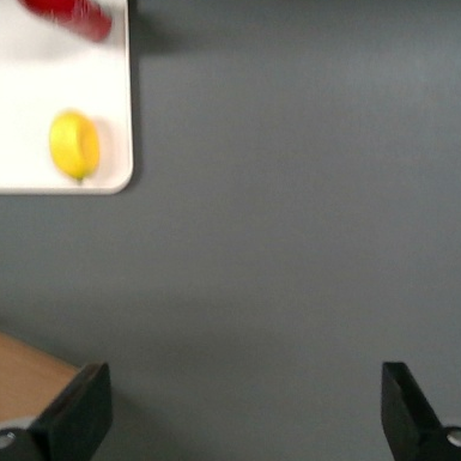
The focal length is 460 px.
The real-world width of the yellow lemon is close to 5.6 centimetres.
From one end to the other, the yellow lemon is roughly 7.8 centimetres.
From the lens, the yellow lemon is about 52.8 centimetres away.
